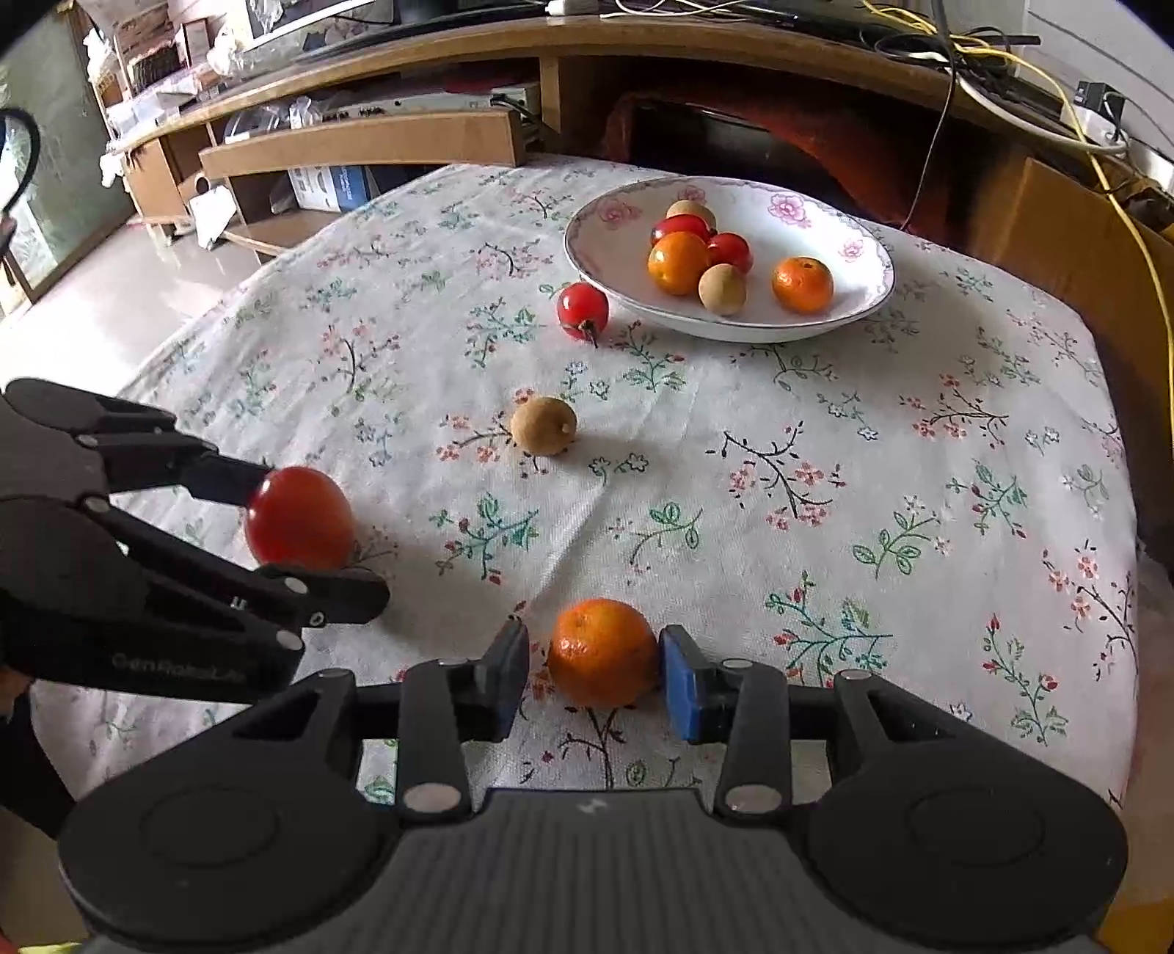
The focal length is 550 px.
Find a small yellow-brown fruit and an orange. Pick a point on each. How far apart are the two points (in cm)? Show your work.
Small yellow-brown fruit: at (544, 425), depth ≈ 21.3 cm
Orange: at (601, 657), depth ≈ 13.0 cm
Difference in the image plane ≈ 7.2 cm
Depth difference = 21.3 − 13.0 = 8.3 cm
Distance = √(difference in the image plane² + depth difference²) = √(7.2² + 8.3²) = 11.0 cm
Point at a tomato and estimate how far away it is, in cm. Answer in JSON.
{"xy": [299, 521], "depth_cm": 17.1}
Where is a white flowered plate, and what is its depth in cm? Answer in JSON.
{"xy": [605, 240], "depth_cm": 29.2}
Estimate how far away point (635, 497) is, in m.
0.210
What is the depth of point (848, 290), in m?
0.262
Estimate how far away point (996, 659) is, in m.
0.151
